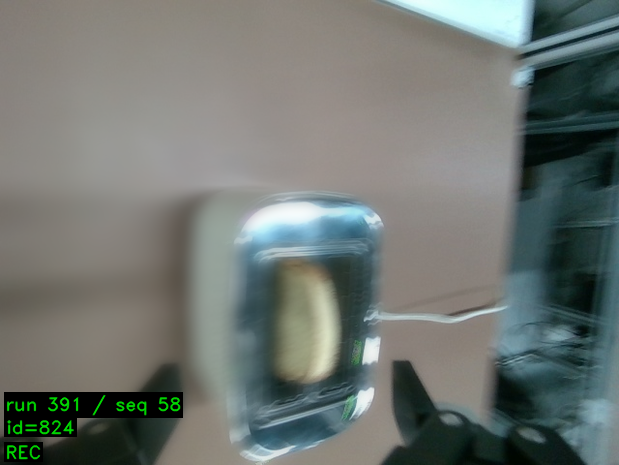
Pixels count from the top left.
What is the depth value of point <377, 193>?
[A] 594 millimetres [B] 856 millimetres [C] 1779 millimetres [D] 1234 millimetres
[A] 594 millimetres
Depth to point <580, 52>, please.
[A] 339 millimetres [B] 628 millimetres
[B] 628 millimetres
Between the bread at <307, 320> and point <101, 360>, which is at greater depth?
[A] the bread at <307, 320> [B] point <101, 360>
[B] point <101, 360>
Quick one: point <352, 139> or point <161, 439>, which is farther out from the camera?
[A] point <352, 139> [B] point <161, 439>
[A] point <352, 139>
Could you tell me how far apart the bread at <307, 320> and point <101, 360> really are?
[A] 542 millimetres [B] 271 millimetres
[B] 271 millimetres
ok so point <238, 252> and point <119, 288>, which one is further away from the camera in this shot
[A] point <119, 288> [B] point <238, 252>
[A] point <119, 288>
